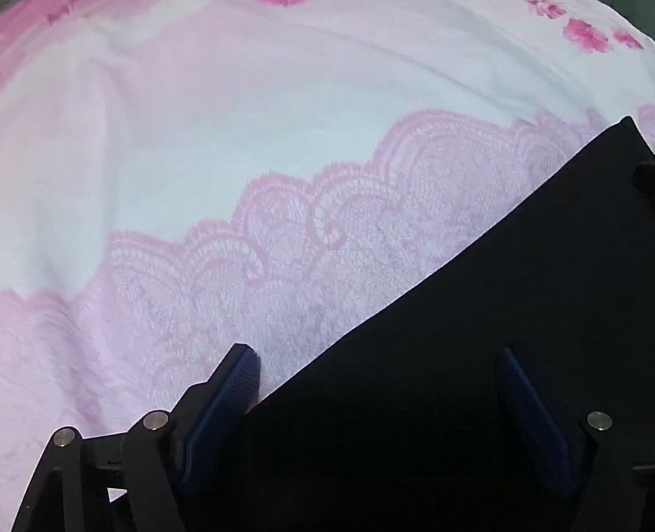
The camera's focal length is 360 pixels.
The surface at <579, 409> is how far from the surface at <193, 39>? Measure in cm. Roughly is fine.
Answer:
About 31 centimeters, straight-line.
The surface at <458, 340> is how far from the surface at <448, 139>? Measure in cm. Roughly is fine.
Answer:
About 9 centimeters, straight-line.
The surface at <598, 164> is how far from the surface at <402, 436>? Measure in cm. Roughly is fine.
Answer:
About 15 centimeters, straight-line.
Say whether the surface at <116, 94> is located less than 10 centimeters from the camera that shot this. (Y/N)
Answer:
N
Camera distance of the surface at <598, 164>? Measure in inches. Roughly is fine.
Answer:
It's roughly 5 inches from the lens.
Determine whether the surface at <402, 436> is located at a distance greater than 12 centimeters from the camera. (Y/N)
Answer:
N
